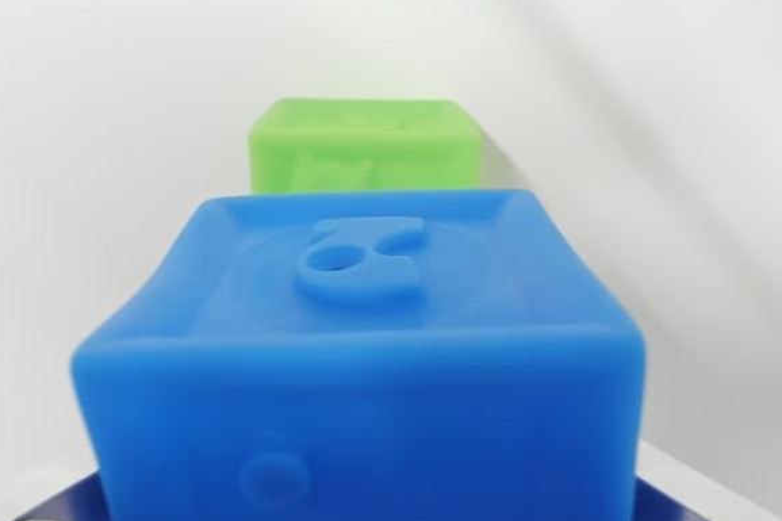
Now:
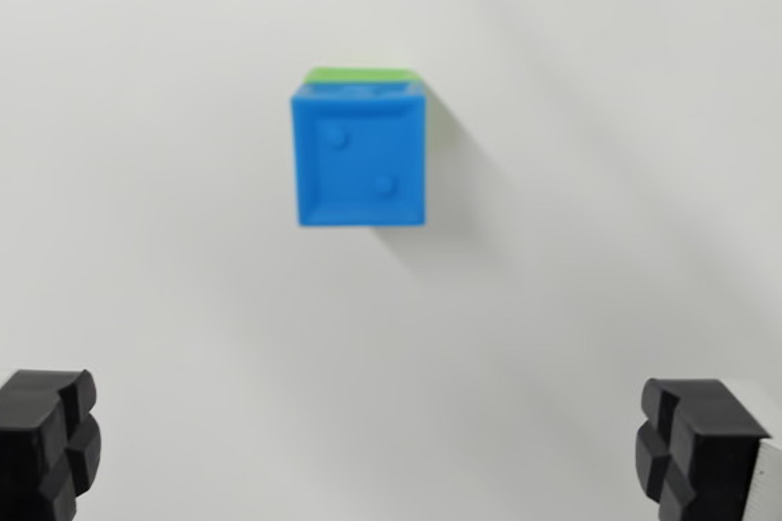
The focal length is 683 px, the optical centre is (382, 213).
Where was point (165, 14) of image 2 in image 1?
[4, 4]
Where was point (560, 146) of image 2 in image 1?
[715, 233]
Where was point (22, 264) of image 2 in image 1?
out of view
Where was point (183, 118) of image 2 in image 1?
[48, 188]
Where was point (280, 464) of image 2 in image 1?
out of view
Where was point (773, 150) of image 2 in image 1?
out of view
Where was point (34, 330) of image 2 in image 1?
out of view
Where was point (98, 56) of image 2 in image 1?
out of view
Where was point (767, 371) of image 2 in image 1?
out of view
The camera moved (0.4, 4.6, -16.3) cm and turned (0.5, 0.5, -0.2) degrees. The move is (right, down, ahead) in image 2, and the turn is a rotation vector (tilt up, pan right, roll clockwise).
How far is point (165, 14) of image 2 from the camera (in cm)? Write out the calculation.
In image 1: (4, 4)
Lens distortion: small
With the camera's turn undone = (4, 4) rotated by (-0.5, -0.5, 0.2) degrees = (-2, 8)
Parallax in x = -2 − 165 = -167 px
Pixels from centre = -2 − 382 = -384 px
Depth = (focal length × move right − pixels from centre × move ahead) / parallax = (683 × 0.4 − (-384) × (-16.3)) / (-167) = (273.2 − 6259.2) / (-167) = -5986 / (-167) = 35.8 cm
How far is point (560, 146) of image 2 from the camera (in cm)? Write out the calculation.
In image 1: (715, 233)
Lens distortion: small
With the camera's turn undone = (715, 233) rotated by (-0.5, -0.5, 0.2) degrees = (708, 240)
Parallax in x = 708 − 560 = 148 px
Pixels from centre = 708 − 382 = 326 px
Depth = (focal length × move right − pixels from centre × move ahead) / parallax = (683 × 0.4 − 326 × (-16.3)) / 148 = (273.2 − (-5313.8)) / 148 = 5587 / 148 = 37.8 cm
